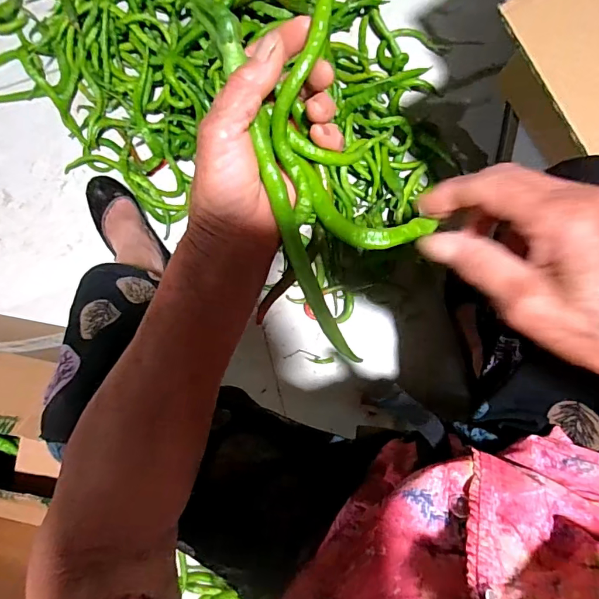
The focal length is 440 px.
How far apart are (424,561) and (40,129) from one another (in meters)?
0.854

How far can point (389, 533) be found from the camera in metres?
0.287

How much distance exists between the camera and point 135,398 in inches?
10.38

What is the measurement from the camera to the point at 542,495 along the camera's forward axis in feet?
1.052

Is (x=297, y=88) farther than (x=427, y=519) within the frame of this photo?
No

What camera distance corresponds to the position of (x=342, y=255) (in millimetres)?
709

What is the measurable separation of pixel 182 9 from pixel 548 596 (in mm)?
884

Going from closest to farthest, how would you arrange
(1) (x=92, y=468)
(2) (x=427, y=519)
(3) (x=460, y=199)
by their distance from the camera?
(3) (x=460, y=199)
(1) (x=92, y=468)
(2) (x=427, y=519)

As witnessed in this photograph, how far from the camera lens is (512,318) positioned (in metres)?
0.214

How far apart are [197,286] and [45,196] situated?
65.8 cm

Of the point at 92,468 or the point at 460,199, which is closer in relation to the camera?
the point at 460,199

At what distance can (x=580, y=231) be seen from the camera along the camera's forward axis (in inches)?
7.69

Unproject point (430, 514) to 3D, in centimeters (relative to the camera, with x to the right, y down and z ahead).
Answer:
(9.3, 15.3, 30.7)

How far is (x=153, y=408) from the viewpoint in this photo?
268 mm

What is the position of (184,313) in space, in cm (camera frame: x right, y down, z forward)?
(-7.1, 0.9, 26.9)

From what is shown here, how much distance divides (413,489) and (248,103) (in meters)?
0.283

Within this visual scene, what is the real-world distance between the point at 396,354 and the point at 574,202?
52.0 cm

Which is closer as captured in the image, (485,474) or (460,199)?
(460,199)

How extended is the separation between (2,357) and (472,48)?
80.8 centimetres

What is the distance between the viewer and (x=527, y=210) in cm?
20.5

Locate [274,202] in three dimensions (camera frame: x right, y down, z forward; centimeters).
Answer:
(-1.5, -5.9, 26.4)

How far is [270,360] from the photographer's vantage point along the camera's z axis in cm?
73.1

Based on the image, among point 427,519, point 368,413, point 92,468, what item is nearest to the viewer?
point 92,468
